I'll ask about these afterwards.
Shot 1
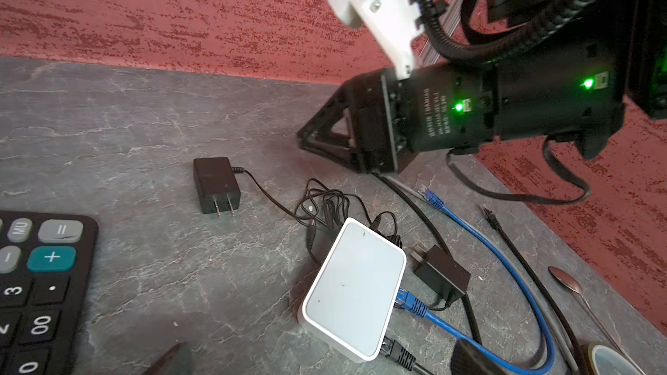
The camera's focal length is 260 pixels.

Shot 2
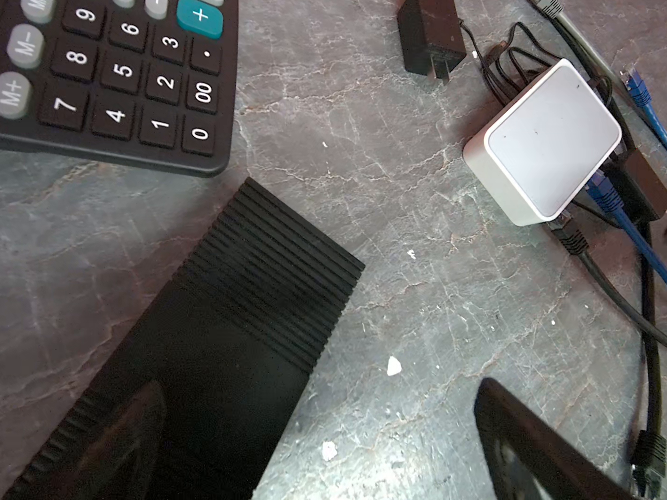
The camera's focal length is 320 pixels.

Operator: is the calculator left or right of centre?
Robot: Left.
